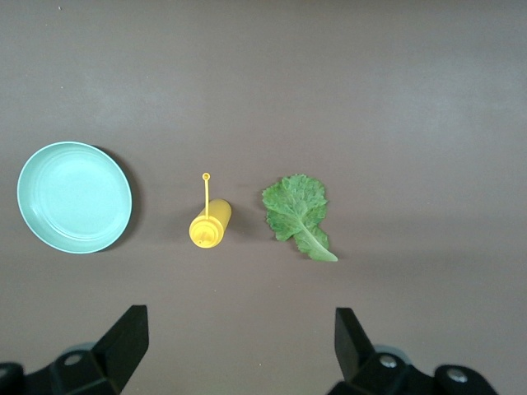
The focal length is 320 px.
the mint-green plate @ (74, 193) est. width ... 196 millimeters
